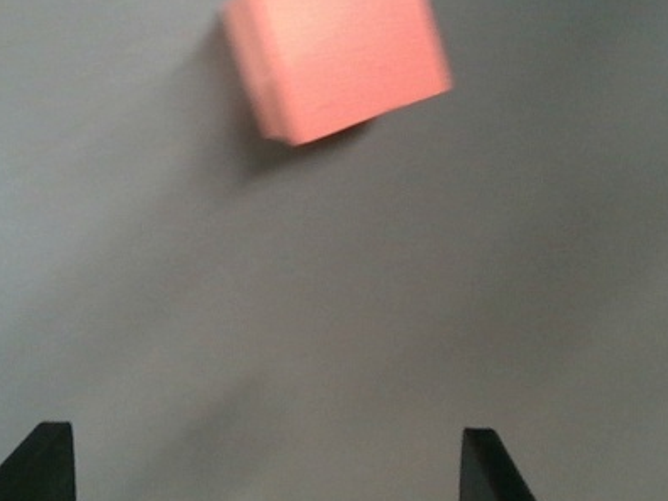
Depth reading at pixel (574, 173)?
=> 328 millimetres
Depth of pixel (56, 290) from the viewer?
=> 275 millimetres
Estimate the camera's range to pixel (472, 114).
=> 306 millimetres
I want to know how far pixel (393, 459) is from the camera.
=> 338 millimetres
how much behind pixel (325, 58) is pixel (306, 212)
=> 74 millimetres
